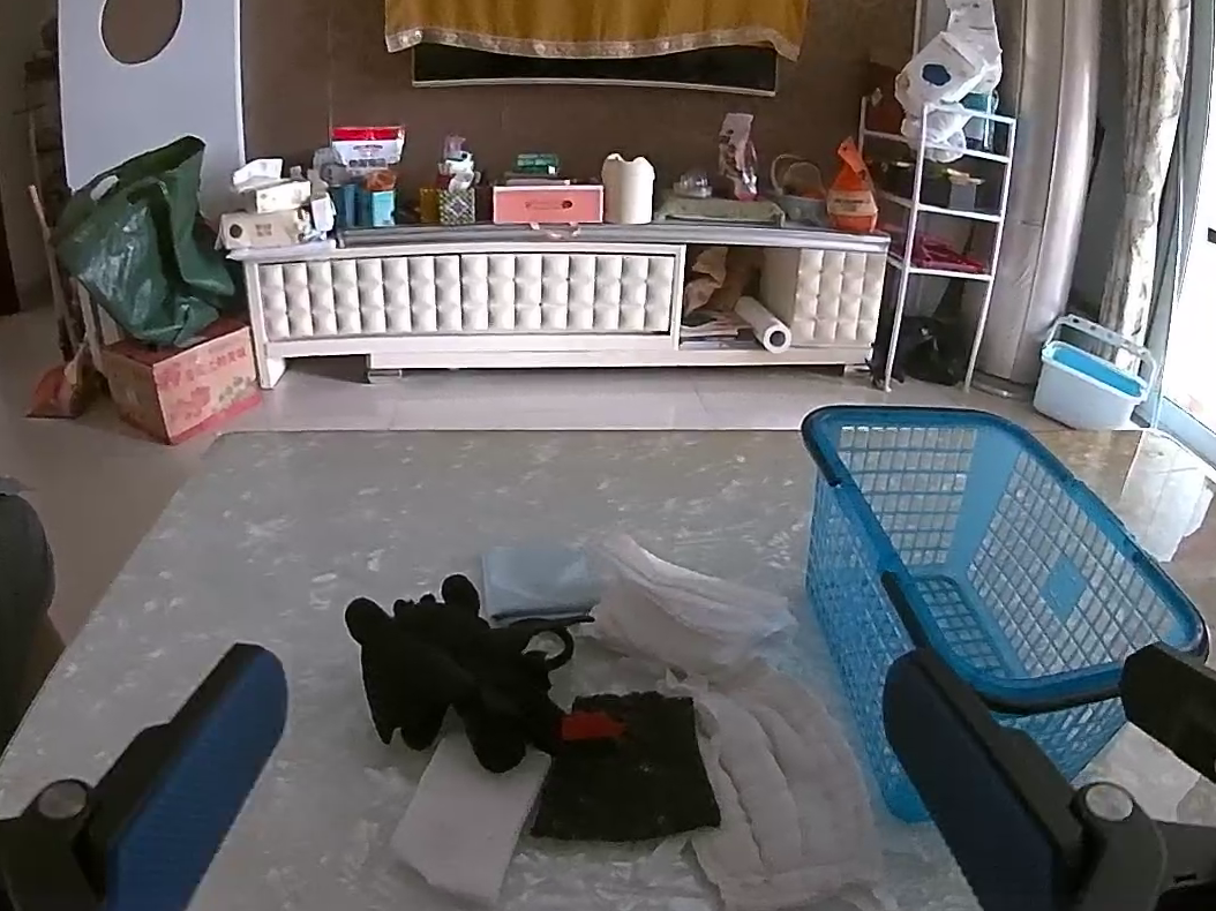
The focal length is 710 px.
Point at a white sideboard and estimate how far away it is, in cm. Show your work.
Position in the image: (488, 294)
Opposite edges: (559, 229), (564, 366)
Size in pixels = √((564 − 559)² + (366 − 229)²) = 137 px
Real size ≈ 34.9 cm
Depth = focal length × real size ÷ size in pixels = 710 × 34.9 ÷ 137 = 180.9 cm
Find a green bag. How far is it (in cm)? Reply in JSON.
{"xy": [136, 242], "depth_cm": 131.8}
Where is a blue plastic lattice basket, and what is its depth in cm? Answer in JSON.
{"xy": [1027, 581], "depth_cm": 40.7}
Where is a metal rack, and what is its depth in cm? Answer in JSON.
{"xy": [912, 201], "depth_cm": 162.8}
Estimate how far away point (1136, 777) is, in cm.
29.8
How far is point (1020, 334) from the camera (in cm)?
180.7
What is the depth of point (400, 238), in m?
1.612
